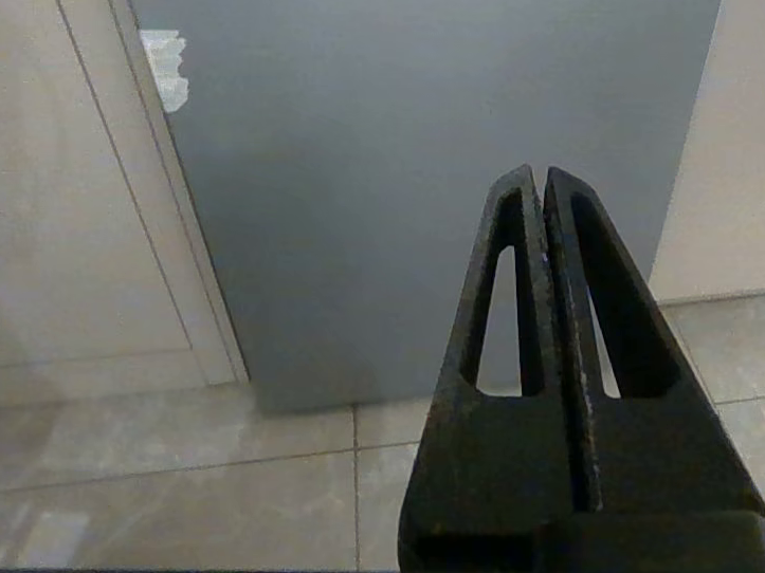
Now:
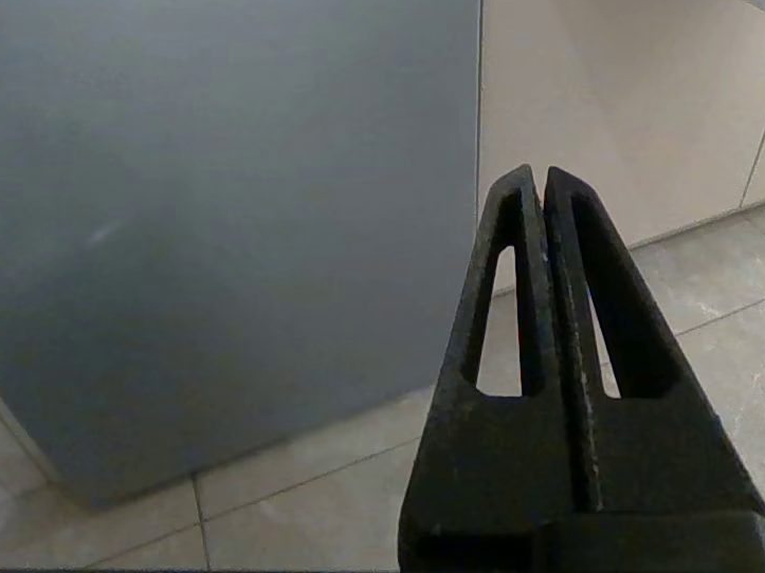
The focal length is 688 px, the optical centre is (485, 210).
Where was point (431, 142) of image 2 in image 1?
[641, 138]
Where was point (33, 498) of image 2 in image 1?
[223, 390]
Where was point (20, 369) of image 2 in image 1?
[245, 274]
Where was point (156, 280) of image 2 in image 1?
[369, 220]
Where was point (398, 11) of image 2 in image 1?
[641, 6]
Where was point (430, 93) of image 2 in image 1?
[651, 91]
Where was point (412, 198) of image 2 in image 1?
[610, 190]
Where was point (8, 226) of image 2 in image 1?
[267, 148]
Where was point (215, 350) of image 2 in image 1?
[402, 295]
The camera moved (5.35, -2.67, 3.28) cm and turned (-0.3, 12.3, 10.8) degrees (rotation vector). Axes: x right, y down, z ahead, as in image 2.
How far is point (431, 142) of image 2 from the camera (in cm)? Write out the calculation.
In image 1: (641, 138)
Lens distortion: small
Corrected for the turn = (641, 138) rotated by (0.3, -12.3, -10.8) degrees = (476, 122)
Parallax in x = 476 - 431 = 45 px
Pixels from centre = 476 - 485 = -9 px
Depth = (focal length * move right - pixels from centre * move ahead) / parallax = (688 * 5.35 - (-9) * 3.28) / 45 = (3680.8 - (-29.52)) / 45 = 3710.32 / 45 = 82.5 cm
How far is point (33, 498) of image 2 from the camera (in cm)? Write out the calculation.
In image 1: (223, 390)
Lens distortion: too large to triangulate
Depth: about 91.5 cm
